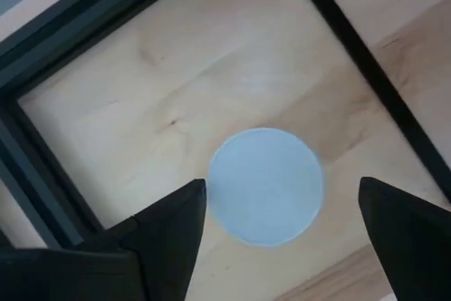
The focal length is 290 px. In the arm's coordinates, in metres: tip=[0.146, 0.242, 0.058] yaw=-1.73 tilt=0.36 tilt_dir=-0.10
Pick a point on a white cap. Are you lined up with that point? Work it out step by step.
White cap: at (266, 199)
Where the gripper would land: (282, 191)
Gap right in the picture ~ -0.006 m
Gap up in the picture ~ -0.002 m
Picture right, in the arm's axes = (cos(yaw), sin(yaw)) = (cos(-1.73), sin(-1.73)) = (-0.159, -0.987)
Picture up, in the arm's axes = (-sin(yaw), cos(yaw)) = (0.987, -0.159)
Move = gap right * picture right + gap up * picture up = -0.006 * (-0.159, -0.987) + (-0.002) * (0.987, -0.159) = (-0.001, 0.006) m
New position = tip + move = (0.146, 0.242) + (-0.001, 0.006) = (0.145, 0.248) m
Length of the move = sqrt((-0.001)**2 + 0.006**2) = 0.006 m
Lined up (within 0.02 m)? 0.006 < 0.02, so yes
